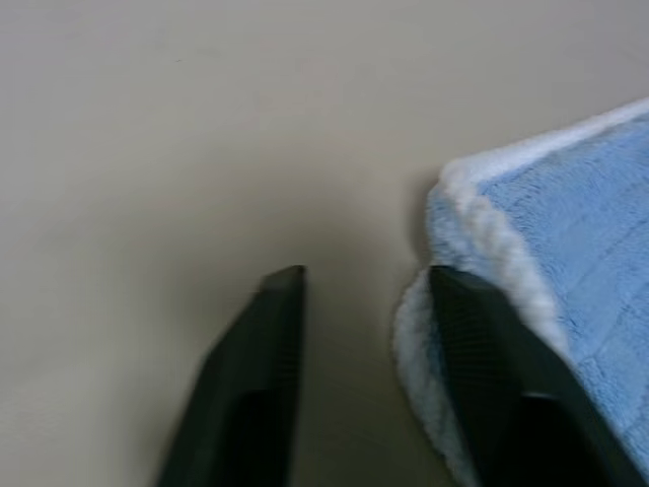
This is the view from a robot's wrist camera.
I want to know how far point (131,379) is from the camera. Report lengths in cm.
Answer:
Approx. 8.9 centimeters
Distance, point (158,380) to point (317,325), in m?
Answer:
Approx. 0.038 meters
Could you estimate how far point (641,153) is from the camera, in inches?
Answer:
Approx. 5.1 inches
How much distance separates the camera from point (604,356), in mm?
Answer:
Approx. 95 millimeters
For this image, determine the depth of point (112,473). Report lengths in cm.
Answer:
Approx. 7.9 centimeters
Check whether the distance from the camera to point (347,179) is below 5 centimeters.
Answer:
Nope
